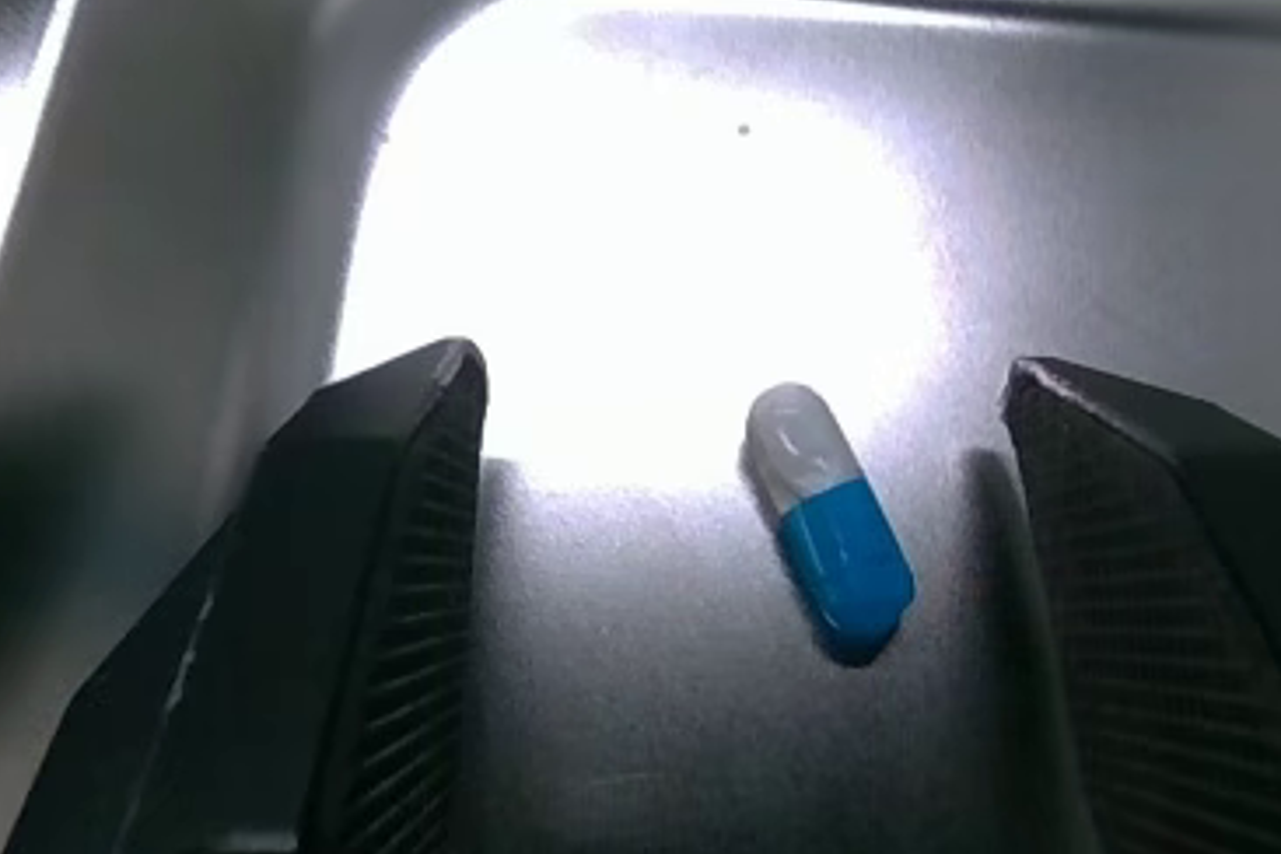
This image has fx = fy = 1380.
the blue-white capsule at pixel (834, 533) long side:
2 centimeters.
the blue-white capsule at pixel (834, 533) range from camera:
10 centimeters.
